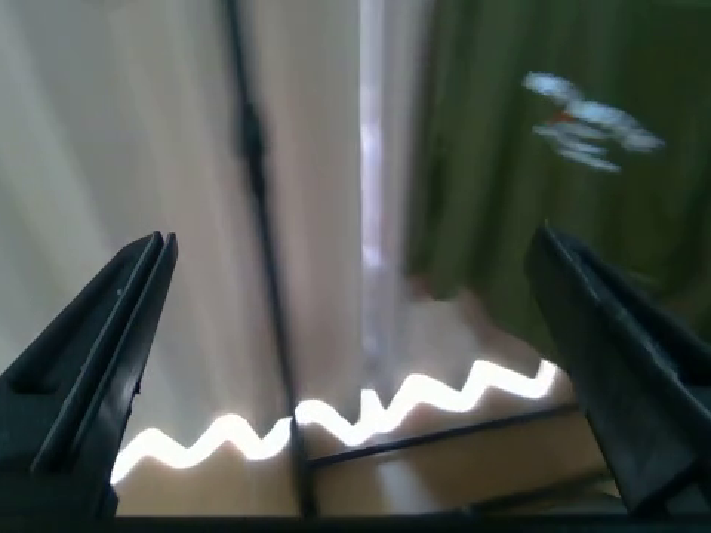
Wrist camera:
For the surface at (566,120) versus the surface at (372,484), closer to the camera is the surface at (566,120).
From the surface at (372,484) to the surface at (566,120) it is 82.0 cm.
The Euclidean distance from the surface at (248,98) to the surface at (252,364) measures 63.6 cm.
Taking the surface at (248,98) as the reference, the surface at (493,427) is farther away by 70.6 cm.
